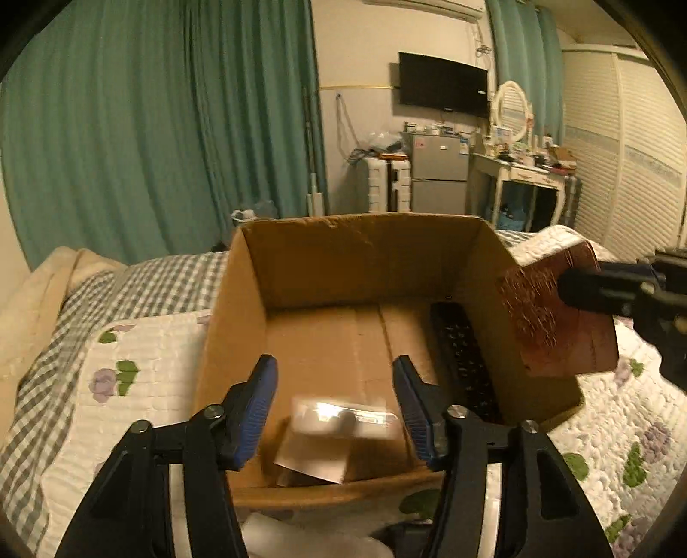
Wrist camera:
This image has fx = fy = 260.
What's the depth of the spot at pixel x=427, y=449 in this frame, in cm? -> About 7 cm
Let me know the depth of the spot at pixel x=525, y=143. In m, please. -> About 1.47 m
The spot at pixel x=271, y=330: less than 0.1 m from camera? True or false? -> False
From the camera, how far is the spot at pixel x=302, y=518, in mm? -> About 141 mm
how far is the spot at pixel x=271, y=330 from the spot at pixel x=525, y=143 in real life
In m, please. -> About 2.40 m
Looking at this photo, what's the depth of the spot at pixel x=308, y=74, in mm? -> About 1390 mm
